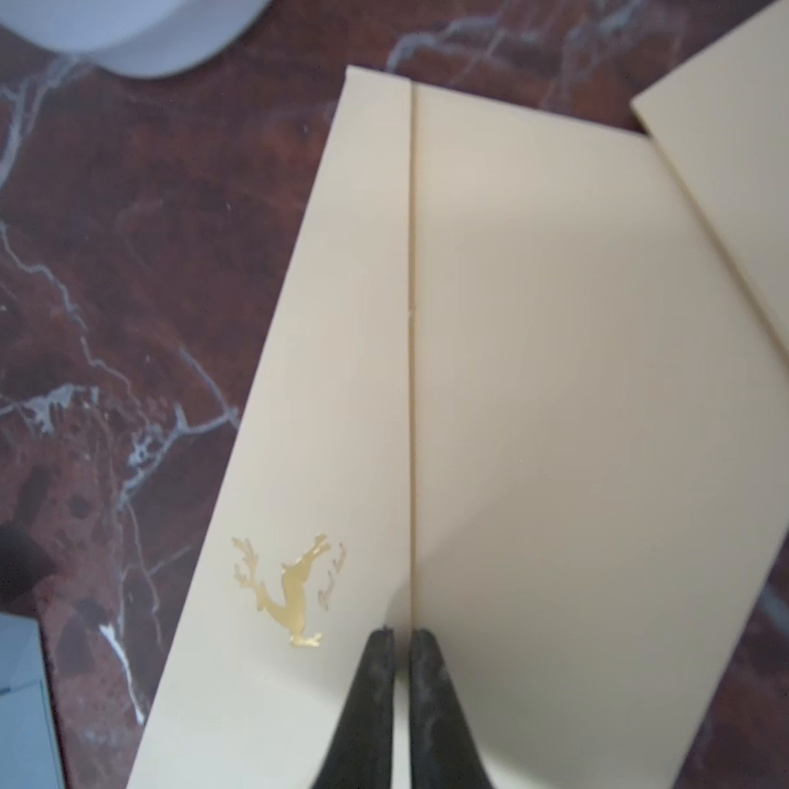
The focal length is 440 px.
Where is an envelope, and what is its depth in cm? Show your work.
Location: (532, 439)
Opposite edges: (242, 418), (764, 579)
Apparent size = √((764 − 242)² + (579 − 418)²) = 546 px
Physical size ≈ 11.2 cm
Distance = focal length × physical size ÷ apparent size = 440 × 11.2 ÷ 546 = 9.0 cm
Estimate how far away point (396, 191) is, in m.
0.098
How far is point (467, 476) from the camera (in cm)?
9.3
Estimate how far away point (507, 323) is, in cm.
9.1
